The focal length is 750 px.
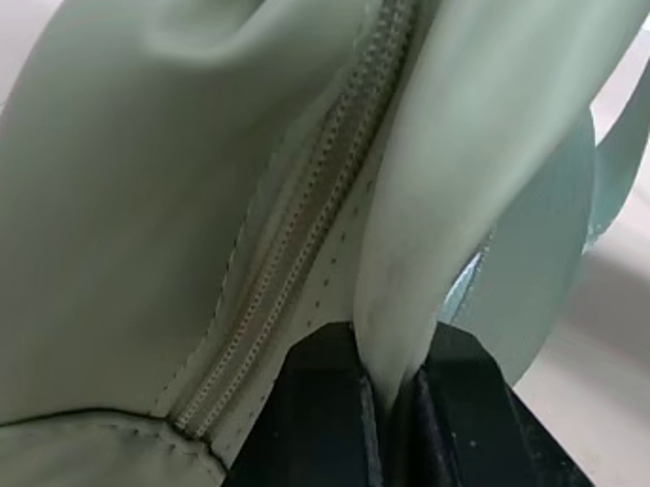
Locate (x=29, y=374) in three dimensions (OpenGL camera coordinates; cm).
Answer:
(-4.2, -1.9, -10.3)

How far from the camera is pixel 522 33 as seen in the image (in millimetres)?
88

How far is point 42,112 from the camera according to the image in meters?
0.09

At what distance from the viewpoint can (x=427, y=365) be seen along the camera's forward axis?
0.250 ft

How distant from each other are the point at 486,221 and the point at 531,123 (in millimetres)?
13

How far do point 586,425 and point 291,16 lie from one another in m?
0.21

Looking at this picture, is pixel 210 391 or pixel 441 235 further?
pixel 210 391

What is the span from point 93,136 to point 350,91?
30 mm

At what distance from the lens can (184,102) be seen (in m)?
0.08

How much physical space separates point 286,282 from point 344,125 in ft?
0.07

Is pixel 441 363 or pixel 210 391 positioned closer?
pixel 441 363

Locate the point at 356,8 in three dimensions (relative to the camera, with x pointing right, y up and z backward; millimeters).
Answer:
(4, 27, -86)

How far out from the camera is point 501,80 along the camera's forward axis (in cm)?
8.6

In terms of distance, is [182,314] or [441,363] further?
[182,314]

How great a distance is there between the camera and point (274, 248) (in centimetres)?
9.9

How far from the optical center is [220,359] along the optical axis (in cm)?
10.6

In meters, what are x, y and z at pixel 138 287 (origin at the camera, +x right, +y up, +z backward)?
(-0.025, -0.006, -0.099)

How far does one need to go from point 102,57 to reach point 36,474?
0.222 feet

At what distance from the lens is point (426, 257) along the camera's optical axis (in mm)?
80

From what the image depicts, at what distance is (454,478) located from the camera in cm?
6.3

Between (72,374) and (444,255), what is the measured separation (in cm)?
5.8
